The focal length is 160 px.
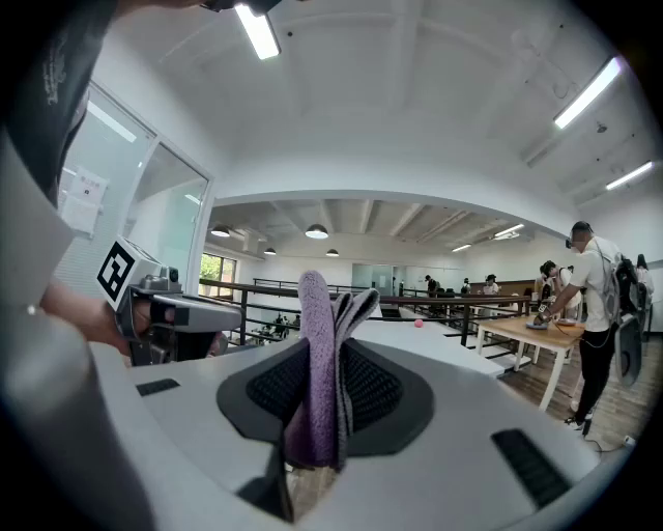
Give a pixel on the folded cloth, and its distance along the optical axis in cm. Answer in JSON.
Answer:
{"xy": [315, 311], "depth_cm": 10.5}

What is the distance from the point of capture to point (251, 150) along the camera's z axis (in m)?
2.06

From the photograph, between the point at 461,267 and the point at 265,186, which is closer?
the point at 265,186

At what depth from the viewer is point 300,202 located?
4.83 m

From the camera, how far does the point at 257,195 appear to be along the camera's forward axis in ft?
6.33

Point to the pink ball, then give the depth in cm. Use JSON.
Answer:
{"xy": [419, 323], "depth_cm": 125.4}

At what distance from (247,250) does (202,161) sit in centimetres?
379.9

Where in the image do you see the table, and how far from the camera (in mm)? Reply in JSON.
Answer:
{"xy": [435, 347], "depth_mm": 776}

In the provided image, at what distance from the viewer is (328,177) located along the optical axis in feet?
5.99

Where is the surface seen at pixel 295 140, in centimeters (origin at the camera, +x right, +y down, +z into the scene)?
(-54.2, -183.2, 196.8)

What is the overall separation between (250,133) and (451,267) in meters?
7.76

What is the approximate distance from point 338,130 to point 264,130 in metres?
1.23

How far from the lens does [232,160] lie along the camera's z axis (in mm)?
2081

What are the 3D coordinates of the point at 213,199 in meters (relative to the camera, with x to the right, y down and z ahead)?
(-1.747, -0.936, 1.907)

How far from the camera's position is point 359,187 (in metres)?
1.76

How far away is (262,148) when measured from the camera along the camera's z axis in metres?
2.03

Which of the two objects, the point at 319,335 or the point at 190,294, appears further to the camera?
the point at 190,294

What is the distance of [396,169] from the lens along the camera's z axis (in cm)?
176.0

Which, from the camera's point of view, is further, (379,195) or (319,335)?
(379,195)

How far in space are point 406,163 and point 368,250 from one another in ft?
16.15
